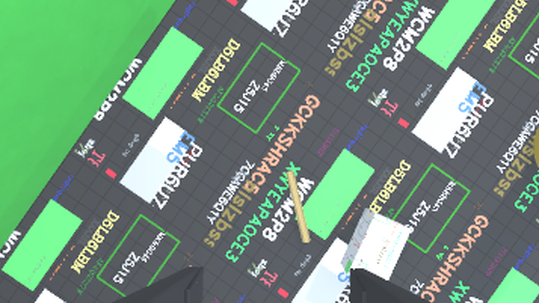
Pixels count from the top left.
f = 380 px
Query: which way to nudge the arm for the driver bit, left or right
Result: Right
Query: Relative to the gripper, is the box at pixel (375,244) on the left? Return a boolean.
Result: False
Query: How far apart are the jaw tips and the spot at pixel (538,9), in centimeters?
Result: 42 centimeters
Query: From the fingertips, how far forward (along the gripper axis) is the driver bit, in centimeters?
Result: 22 centimeters
Query: For the tool to point directly at the spot at pixel (200,26), does it move up or down in the camera picture?
Result: Up
Query: What forward distance along the gripper's pointing direction separates the fingertips from the box, in centimeters?
Result: 18 centimeters
Query: How far does the arm still need to advance before the fingertips are even with the spot at pixel (200,26), in centimeters?
Result: 24 centimeters
